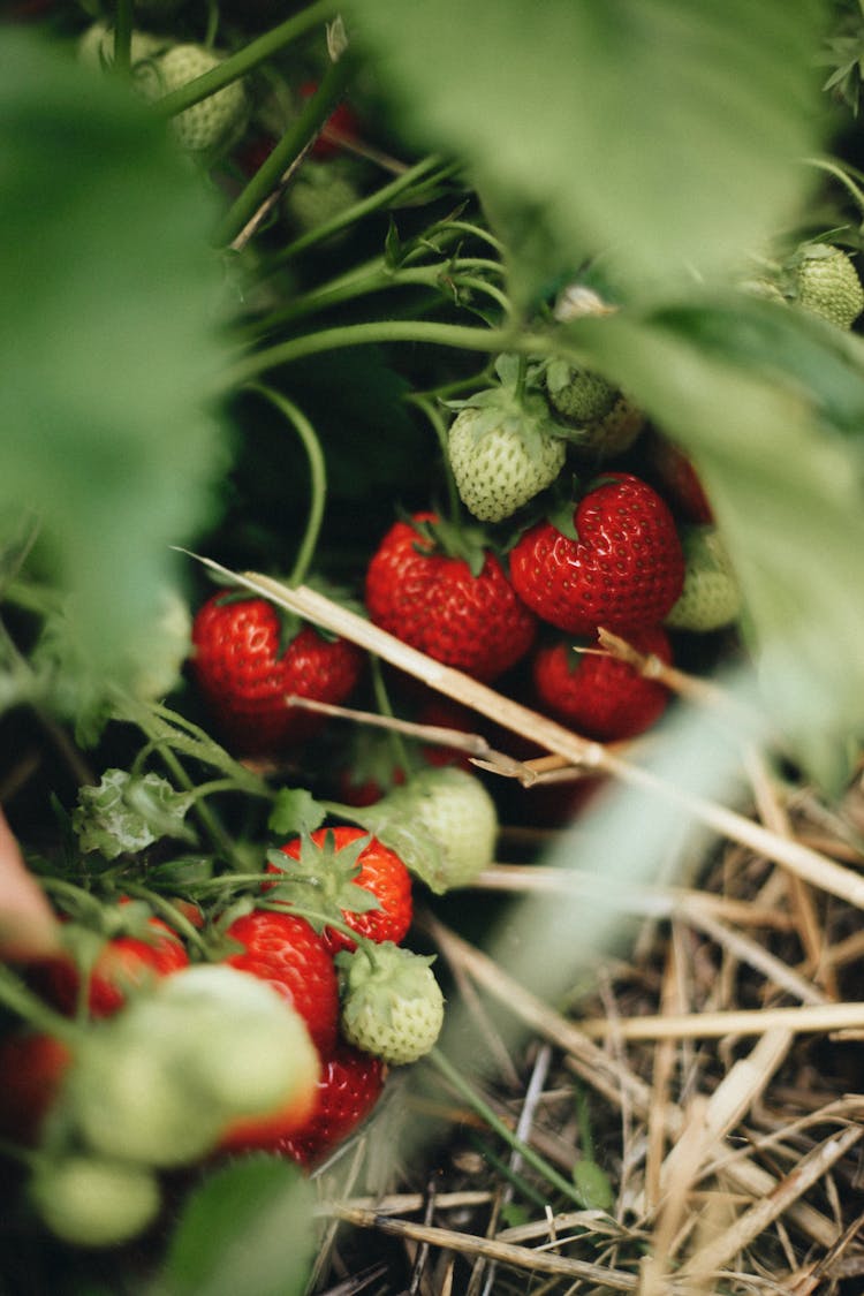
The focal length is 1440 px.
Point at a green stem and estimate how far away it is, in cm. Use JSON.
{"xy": [370, 338], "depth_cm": 24.5}
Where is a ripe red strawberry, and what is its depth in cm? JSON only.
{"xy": [447, 603], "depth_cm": 28.6}
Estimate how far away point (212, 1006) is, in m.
0.18
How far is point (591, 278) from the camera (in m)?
0.25
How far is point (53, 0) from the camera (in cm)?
31.0
